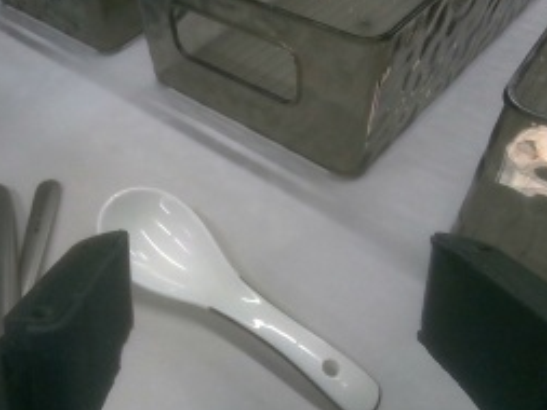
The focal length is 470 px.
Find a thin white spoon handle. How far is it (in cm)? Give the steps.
Position in the image: (338, 376)
Edges: (235, 296), (375, 408)
Size in the image = sqrt((375 - 235)**2 + (408 - 296)**2) = 179 px
True size ~ 6.6 cm
Distance = focal length * true size / size in the image = 470 * 6.6 / 179 = 17.3 cm
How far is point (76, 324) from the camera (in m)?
0.07
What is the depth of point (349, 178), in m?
0.24
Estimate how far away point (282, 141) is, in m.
0.25
